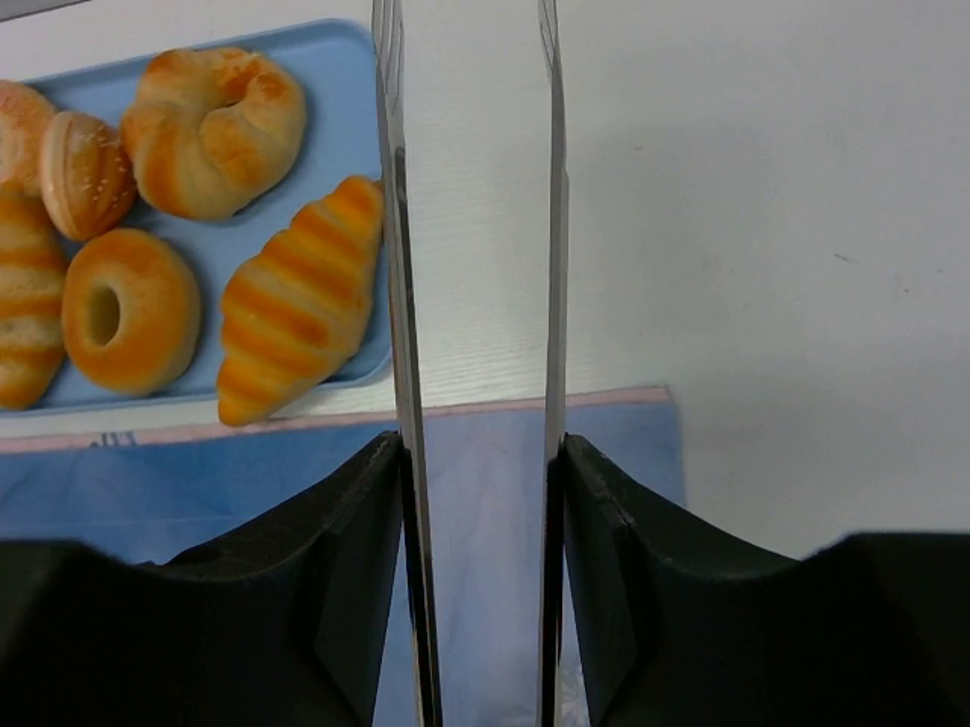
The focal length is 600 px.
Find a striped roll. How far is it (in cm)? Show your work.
Pixel: (300, 299)
Endpoints: (217, 386), (381, 231)
Apparent size = √((381 - 217)² + (386 - 231)²) = 226 px
Physical size ≈ 12.2 cm
Depth = focal length × physical size / apparent size = 600 × 12.2 / 226 = 32.4 cm
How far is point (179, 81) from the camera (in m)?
0.34
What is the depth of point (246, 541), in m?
0.08
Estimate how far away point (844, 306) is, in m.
0.30
